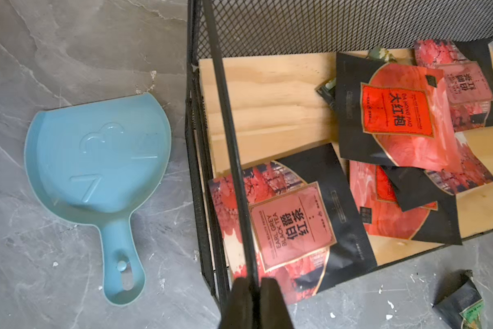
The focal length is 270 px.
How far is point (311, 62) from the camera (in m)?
0.200
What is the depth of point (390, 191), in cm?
18.5
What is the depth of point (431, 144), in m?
0.190
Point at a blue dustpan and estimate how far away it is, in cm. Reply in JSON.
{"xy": [97, 148], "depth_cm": 30.7}
